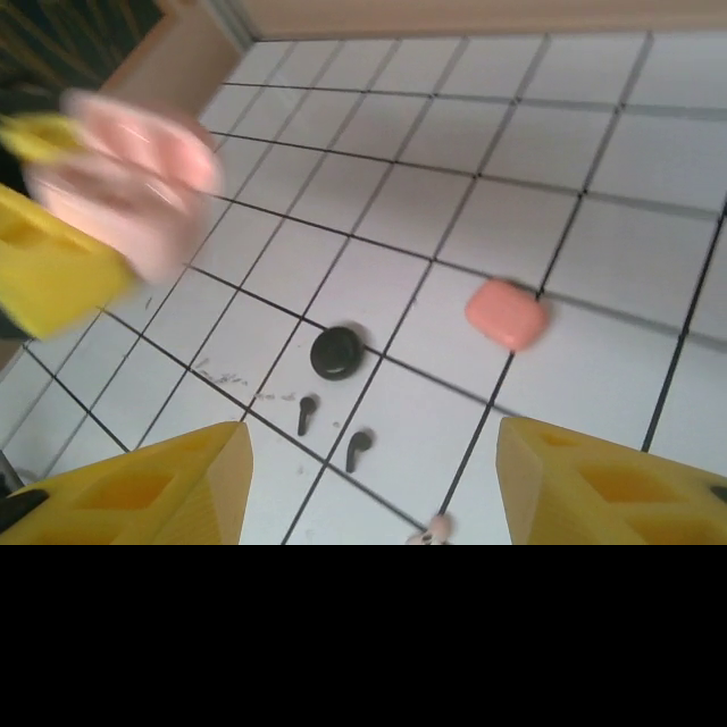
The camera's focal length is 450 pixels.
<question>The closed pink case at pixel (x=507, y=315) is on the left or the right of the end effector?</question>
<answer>Right</answer>
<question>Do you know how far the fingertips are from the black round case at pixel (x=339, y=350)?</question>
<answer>Approx. 0.301 metres</answer>
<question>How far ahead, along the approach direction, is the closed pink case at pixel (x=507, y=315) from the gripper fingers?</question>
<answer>Approx. 0.227 metres</answer>
